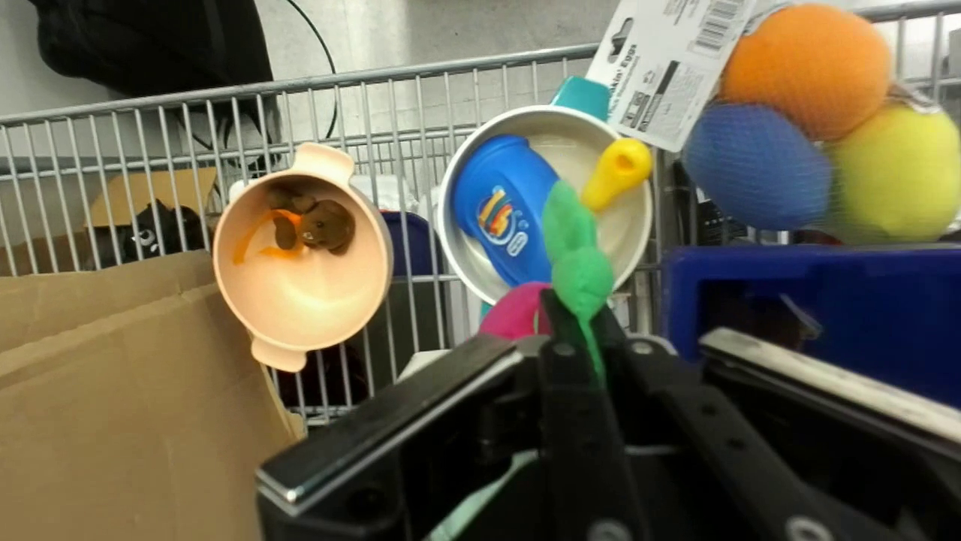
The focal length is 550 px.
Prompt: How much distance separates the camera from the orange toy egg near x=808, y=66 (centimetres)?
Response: 29.4 cm

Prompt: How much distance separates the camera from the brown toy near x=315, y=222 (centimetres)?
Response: 36.8 cm

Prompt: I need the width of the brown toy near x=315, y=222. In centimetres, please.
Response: 3.3 cm

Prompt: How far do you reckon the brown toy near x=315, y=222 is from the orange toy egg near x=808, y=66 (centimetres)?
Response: 30.4 cm

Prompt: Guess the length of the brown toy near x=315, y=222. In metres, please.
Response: 0.055 m

